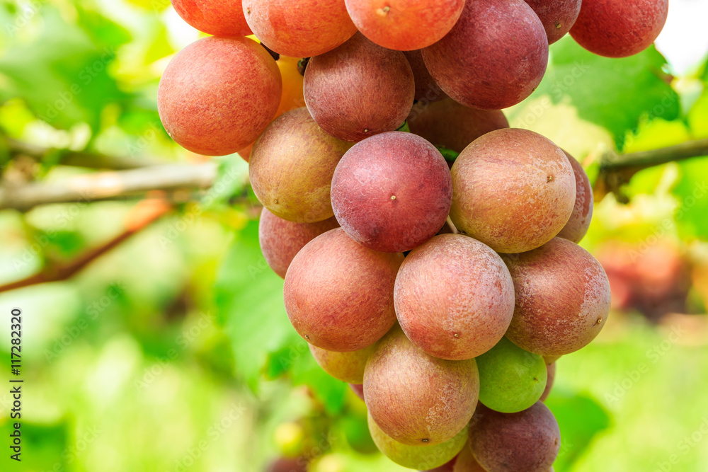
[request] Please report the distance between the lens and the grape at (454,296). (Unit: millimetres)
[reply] Roughly 122 mm from the viewpoint.
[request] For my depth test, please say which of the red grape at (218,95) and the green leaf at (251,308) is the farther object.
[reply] Looks like the green leaf.
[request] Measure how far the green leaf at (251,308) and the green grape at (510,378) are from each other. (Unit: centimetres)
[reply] ~10.9 cm
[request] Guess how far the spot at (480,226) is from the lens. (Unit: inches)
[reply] The spot at (480,226) sits about 5.1 in away.
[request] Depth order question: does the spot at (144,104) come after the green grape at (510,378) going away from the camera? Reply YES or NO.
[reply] YES
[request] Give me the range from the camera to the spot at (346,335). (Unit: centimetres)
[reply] Somewhere near 13.2 cm.
